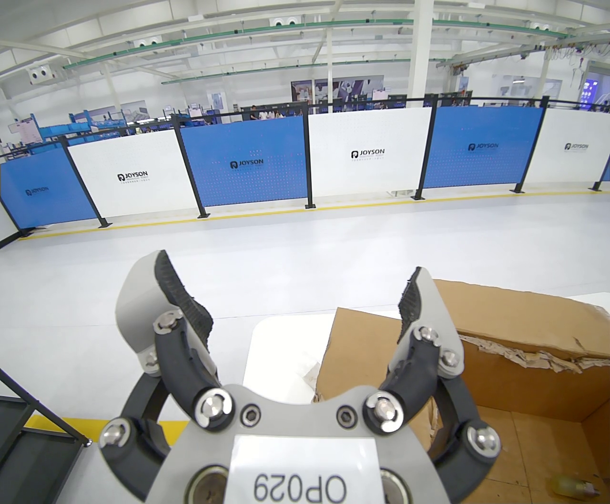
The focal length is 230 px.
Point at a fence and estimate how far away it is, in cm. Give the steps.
Location: (202, 163)
Edges: (301, 103), (308, 207)
Apparent size = sqrt((308 - 301)^2 + (207 - 103)^2) = 104 px
Real size: about 112.9 cm
Distance = focal length * real size / apparent size = 230 * 112.9 / 104 = 249.7 cm
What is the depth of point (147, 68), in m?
6.867
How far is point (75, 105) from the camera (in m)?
7.180
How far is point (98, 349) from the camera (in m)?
1.287
